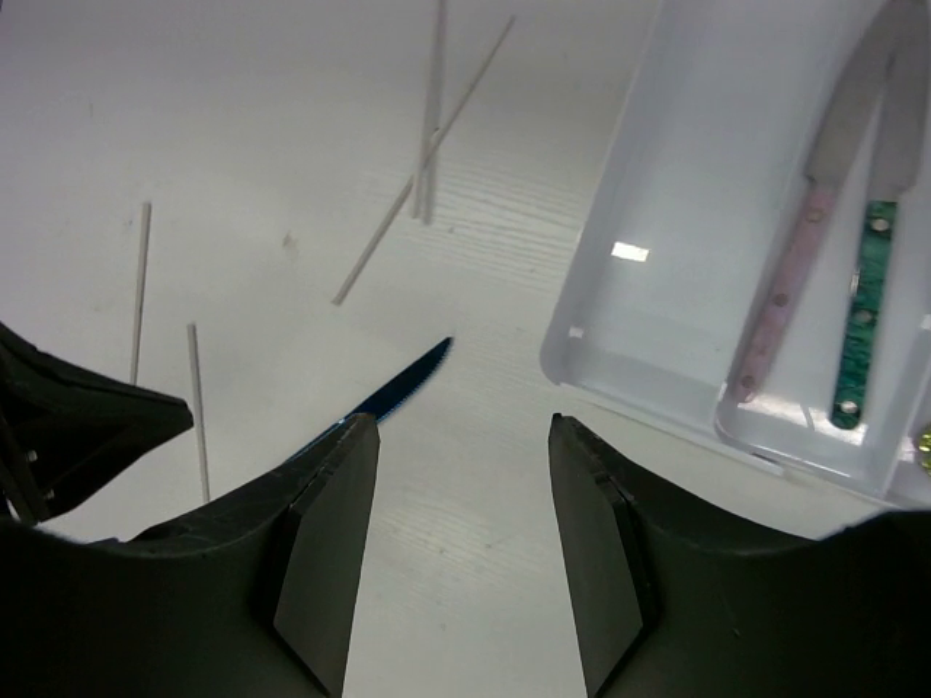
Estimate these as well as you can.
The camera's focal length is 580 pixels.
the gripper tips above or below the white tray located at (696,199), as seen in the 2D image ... below
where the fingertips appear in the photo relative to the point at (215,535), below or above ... above
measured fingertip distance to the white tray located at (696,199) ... 24.7 cm
